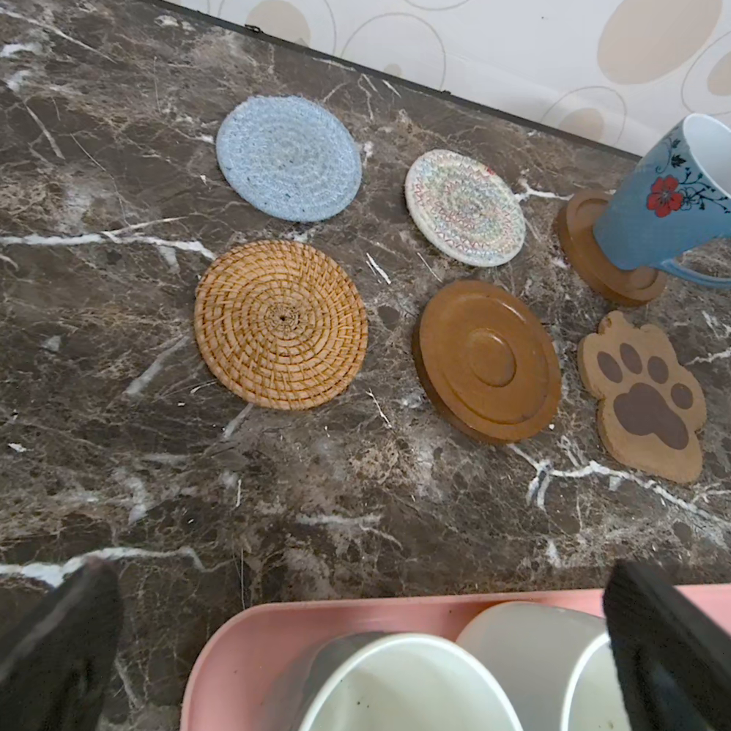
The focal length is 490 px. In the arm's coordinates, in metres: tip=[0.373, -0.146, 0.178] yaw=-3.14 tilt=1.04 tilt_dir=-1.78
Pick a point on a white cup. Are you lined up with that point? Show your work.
White cup: pixel (543, 647)
Where the gripper would land, going straight down: (241, 616)
Gap right in the picture ≈ 0.117 m
Gap up in the picture ≈ -0.011 m
Picture right, in the arm's axes = (cos(yaw), sin(yaw)) = (cos(-3.14), sin(-3.14)) = (-1.000, -0.002)
Picture up, in the arm's axes = (-sin(yaw), cos(yaw)) = (0.002, -1.000)
Move = gap right × picture right + gap up × picture up = 0.117 × (-1.000, -0.002) + (-0.011) × (0.002, -1.000) = (-0.117, 0.011) m
Target = tip + move = (0.373, -0.146) + (-0.117, 0.011) = (0.256, -0.135) m
Distance to move = √((-0.117)² + 0.011²) = 0.118 m
Lined up (within 0.02 m)? 0.118 ≥ 0.02, so no
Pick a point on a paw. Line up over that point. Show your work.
Paw: pixel (651, 414)
Where the gripper would land, going straight down: (241, 616)
Gap right in the picture ≈ 0.289 m
Gap up in the picture ≈ 0.123 m
Picture right, in the arm's axes = (cos(yaw), sin(yaw)) = (cos(-3.14), sin(-3.14)) = (-1.000, -0.002)
Picture up, in the arm's axes = (-sin(yaw), cos(yaw)) = (0.002, -1.000)
Move = gap right × picture right + gap up × picture up = 0.289 × (-1.000, -0.002) + 0.123 × (0.002, -1.000) = (-0.289, -0.124) m
Target = tip + move = (0.373, -0.146) + (-0.289, -0.124) = (0.084, -0.270) m
Distance to move = √((-0.289)² + (-0.124)²) = 0.314 m
Lined up before the move (within 0.02 m)? 0.314 ≥ 0.02, so no
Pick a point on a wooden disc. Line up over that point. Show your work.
Wooden disc: pixel (485, 354)
Where the gripper would land, going straight down: (241, 616)
Gap right in the picture ≈ 0.148 m
Gap up in the picture ≈ 0.147 m
Picture right, in the arm's axes = (cos(yaw), sin(yaw)) = (cos(-3.14), sin(-3.14)) = (-1.000, -0.002)
Picture up, in the arm's axes = (-sin(yaw), cos(yaw)) = (0.002, -1.000)
Move = gap right × picture right + gap up × picture up = 0.148 × (-1.000, -0.002) + 0.147 × (0.002, -1.000) = (-0.148, -0.147) m
Target = tip + move = (0.373, -0.146) + (-0.148, -0.147) = (0.225, -0.293) m
Distance to move = √((-0.148)² + (-0.147)²) = 0.209 m
Lined up before the move (within 0.02 m)? 0.209 ≥ 0.02, so no
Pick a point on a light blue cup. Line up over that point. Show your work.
Light blue cup: pixel (695, 189)
Where the gripper would land, going straight down: (241, 616)
Gap right in the picture ≈ 0.269 m
Gap up in the picture ≈ 0.239 m
Picture right, in the arm's axes = (cos(yaw), sin(yaw)) = (cos(-3.14), sin(-3.14)) = (-1.000, -0.002)
Picture up, in the arm's axes = (-sin(yaw), cos(yaw)) = (0.002, -1.000)
Move = gap right × picture right + gap up × picture up = 0.269 × (-1.000, -0.002) + 0.239 × (0.002, -1.000) = (-0.269, -0.240) m
Target = tip + move = (0.373, -0.146) + (-0.269, -0.240) = (0.104, -0.386) m
Distance to move = √((-0.269)² + (-0.240)²) = 0.361 m
Lined up before the move (within 0.02 m)? 0.361 ≥ 0.02, so no
